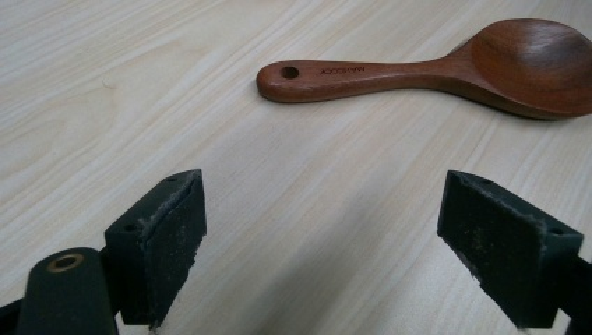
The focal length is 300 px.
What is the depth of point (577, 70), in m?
0.185
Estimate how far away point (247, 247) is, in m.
0.133
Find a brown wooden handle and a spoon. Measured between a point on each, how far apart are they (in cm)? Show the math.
Brown wooden handle: pixel (292, 80), depth ~ 15.9 cm
Spoon: pixel (518, 69), depth ~ 18.4 cm
Offset across the image ~ 13.9 cm
Depth offset = 18.4 - 15.9 = 2.5 cm
Distance = sqrt(offset across the image**2 + depth offset**2) = sqrt(13.9**2 + 2.5**2) = 14.1 cm
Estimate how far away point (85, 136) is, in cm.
14.9
